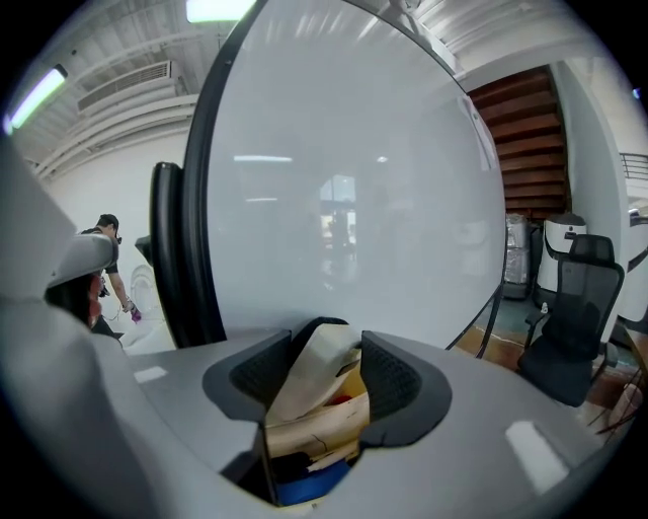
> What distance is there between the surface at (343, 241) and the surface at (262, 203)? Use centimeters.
Approx. 7.4 centimetres.
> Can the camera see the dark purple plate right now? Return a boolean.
False
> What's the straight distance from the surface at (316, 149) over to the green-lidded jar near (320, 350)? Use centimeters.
Not in the image.
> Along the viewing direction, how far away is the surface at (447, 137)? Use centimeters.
Approx. 20.4 centimetres.
